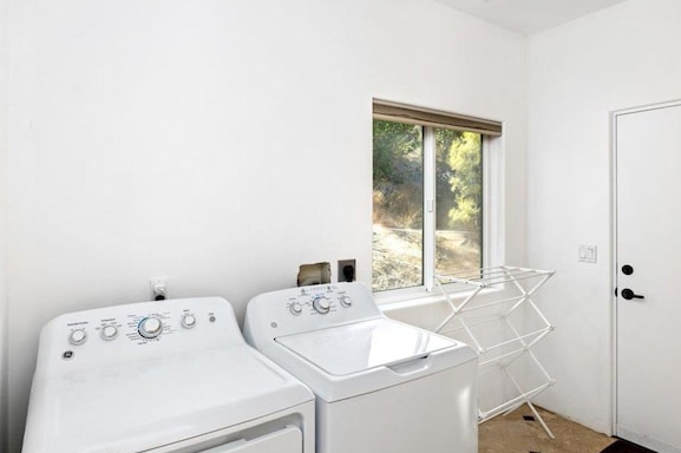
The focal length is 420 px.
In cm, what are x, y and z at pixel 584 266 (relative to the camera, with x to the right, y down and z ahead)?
(160, 26, 277)

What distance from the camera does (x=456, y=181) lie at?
114 inches

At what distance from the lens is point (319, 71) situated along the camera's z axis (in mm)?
2077

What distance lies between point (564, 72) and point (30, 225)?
124 inches

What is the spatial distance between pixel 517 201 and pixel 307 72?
72.6 inches

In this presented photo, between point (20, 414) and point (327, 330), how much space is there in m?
1.12

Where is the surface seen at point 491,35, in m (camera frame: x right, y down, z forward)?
(1.03, -1.30, 2.86)

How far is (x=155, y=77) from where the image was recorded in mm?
1651

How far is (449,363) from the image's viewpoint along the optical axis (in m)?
1.48

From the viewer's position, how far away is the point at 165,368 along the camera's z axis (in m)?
1.32

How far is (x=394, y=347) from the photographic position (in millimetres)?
1546

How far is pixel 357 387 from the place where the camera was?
1254 millimetres

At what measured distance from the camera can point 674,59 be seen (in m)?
2.35

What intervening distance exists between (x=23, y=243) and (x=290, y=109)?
1.21 m

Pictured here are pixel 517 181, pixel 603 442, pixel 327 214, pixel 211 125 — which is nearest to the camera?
pixel 211 125

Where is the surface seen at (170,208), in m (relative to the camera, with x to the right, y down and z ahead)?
(-0.70, -0.08, 1.69)

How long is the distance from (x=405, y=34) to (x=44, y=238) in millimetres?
2067

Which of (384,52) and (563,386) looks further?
(563,386)

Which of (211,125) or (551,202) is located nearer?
(211,125)

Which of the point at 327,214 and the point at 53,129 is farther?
the point at 327,214

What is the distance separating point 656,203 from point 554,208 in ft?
1.95

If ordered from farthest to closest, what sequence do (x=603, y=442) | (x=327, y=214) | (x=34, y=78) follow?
(x=603, y=442) > (x=327, y=214) > (x=34, y=78)

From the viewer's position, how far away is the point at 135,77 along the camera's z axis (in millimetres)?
1609
